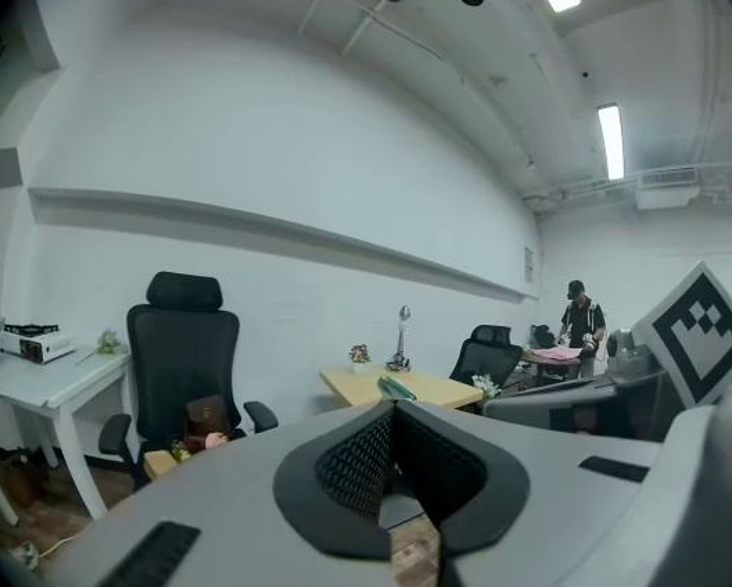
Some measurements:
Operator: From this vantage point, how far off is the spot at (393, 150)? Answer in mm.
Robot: 1409 millimeters
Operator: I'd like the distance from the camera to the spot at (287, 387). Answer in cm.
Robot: 116.1 centimeters
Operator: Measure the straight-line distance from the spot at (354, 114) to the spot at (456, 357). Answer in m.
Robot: 2.282 meters
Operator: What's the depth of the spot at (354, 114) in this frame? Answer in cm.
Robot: 124.0 centimeters
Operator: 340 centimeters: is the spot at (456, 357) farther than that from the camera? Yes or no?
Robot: No
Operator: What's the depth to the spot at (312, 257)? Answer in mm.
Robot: 1261 millimeters
